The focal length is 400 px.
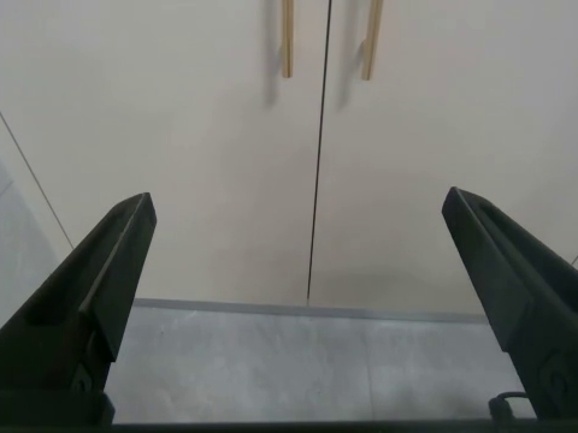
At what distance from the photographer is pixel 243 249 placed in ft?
1.995

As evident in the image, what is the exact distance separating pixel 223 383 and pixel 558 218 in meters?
0.604

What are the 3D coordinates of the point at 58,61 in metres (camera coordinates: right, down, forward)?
(-0.253, -0.170, 0.413)

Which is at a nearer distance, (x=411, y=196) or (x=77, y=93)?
(x=77, y=93)

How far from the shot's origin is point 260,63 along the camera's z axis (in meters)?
0.411

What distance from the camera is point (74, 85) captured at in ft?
1.418

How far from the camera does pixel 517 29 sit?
0.383 m

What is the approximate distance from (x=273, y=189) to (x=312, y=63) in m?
0.177

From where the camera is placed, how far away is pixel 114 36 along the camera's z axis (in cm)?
39.4

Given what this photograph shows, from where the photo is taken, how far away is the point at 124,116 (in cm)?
45.6

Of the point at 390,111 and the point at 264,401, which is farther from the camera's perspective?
the point at 264,401

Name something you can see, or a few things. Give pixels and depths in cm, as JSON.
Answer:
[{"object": "double cabinet doors", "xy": [323, 181], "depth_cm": 51.5}]

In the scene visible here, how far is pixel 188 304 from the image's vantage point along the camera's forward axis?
0.796 meters

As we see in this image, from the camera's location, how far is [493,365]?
29.09 inches

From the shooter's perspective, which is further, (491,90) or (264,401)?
(264,401)

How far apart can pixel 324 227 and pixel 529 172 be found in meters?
0.272

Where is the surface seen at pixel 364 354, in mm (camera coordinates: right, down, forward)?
(144, 264, 749)

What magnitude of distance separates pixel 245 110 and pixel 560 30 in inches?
12.80
